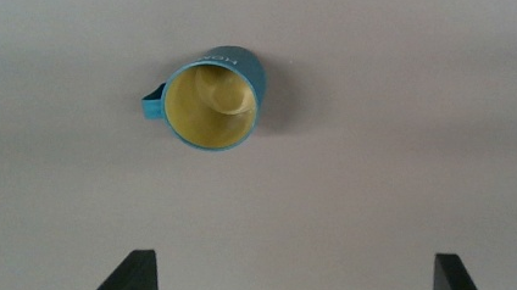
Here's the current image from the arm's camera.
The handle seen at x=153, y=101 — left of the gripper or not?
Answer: yes
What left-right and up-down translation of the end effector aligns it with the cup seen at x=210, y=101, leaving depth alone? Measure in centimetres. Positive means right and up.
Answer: [-11.4, 1.0]
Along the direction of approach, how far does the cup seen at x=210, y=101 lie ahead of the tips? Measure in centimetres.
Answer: 34.0
